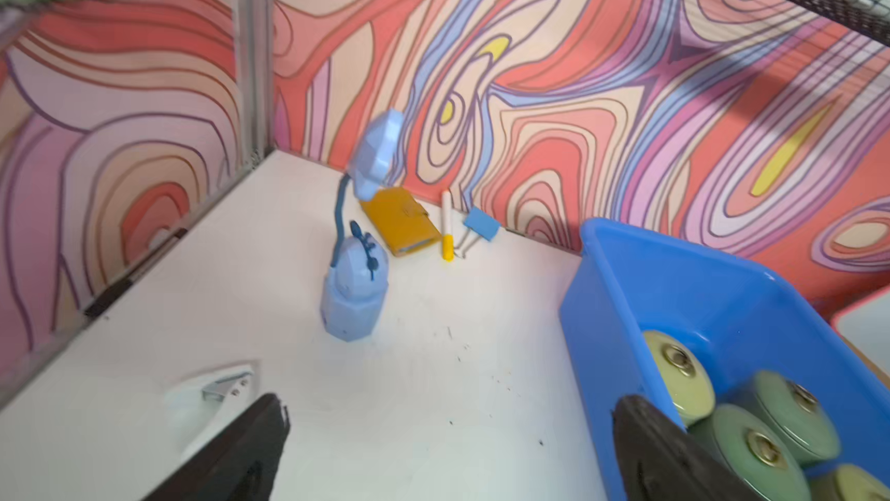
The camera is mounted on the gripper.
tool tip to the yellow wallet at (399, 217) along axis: 367 millimeters.
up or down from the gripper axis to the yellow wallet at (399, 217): Down.
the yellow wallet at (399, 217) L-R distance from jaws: Left by 66 millimeters.
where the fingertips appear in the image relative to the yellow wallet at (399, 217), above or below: Below.
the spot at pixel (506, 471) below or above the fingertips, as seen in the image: Below.
